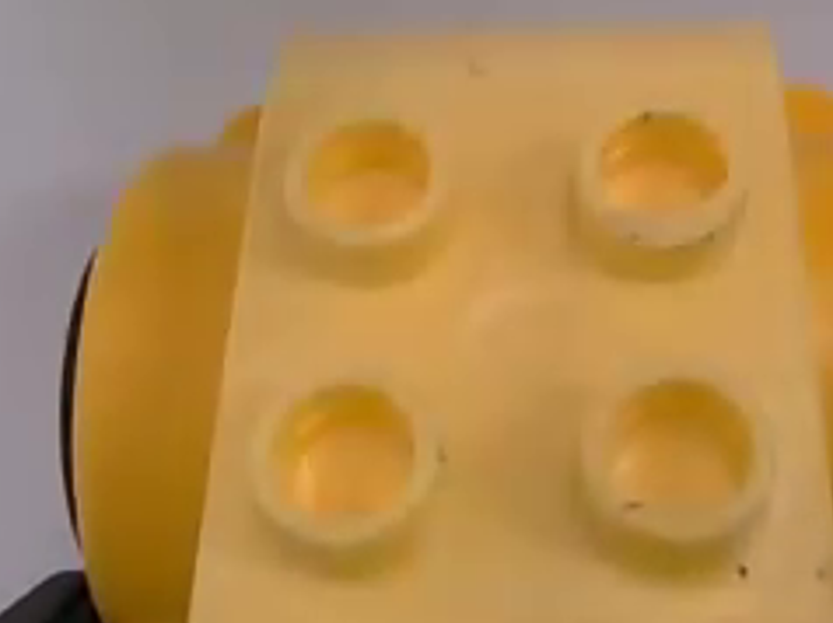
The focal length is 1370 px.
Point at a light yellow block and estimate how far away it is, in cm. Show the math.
Position in the image: (523, 411)
Edges: (232, 334), (810, 334)
Size in the image = 810 - 232 = 578 px
Real size ≈ 3.1 cm
Depth = focal length · real size / size in the image = 1370 · 3.1 / 578 = 7.3 cm
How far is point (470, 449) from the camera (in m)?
0.069
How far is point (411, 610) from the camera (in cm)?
6.5
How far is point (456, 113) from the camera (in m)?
0.080
